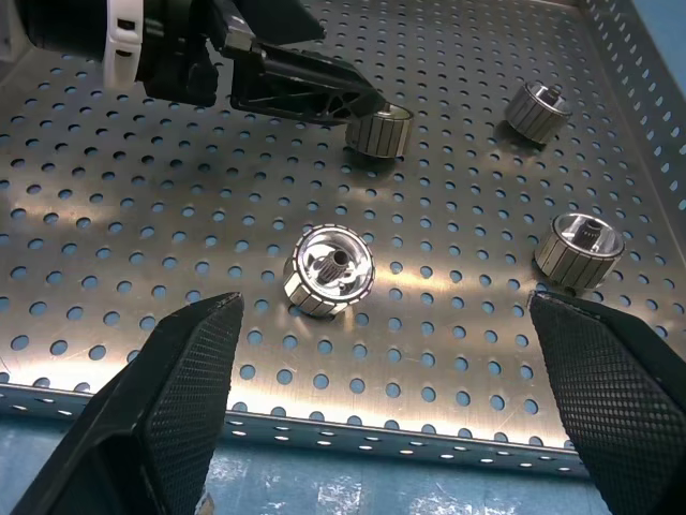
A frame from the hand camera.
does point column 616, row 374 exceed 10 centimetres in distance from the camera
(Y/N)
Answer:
N.
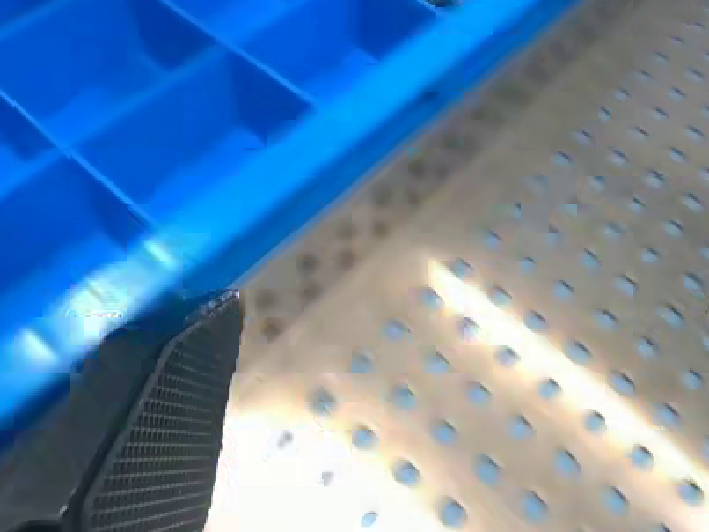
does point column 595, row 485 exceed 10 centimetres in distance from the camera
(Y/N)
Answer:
Y.
